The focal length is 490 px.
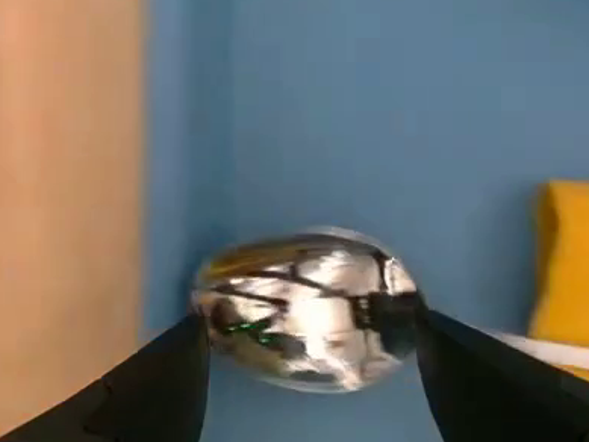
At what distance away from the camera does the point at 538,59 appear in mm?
157

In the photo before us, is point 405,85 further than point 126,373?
Yes

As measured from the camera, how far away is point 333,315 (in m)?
0.114

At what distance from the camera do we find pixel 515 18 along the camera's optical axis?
157 mm

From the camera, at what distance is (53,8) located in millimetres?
133

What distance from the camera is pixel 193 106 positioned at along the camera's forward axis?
0.139 meters

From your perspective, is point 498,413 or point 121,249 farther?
point 121,249

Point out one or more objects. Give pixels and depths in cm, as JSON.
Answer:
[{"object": "spoon", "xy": [305, 309], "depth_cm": 11.3}]

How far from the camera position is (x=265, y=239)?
12.2cm

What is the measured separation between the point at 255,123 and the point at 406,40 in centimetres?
5.2

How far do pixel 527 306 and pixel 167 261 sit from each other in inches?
4.28

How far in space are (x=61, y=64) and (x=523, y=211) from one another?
14.1cm

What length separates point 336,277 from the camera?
115 mm

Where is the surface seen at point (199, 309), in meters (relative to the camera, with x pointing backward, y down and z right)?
(-0.116, 0.021, -0.023)

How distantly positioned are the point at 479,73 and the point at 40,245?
138 mm

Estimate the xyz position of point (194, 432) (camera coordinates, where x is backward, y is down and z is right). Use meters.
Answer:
(-0.089, 0.039, -0.019)

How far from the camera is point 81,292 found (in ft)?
0.426
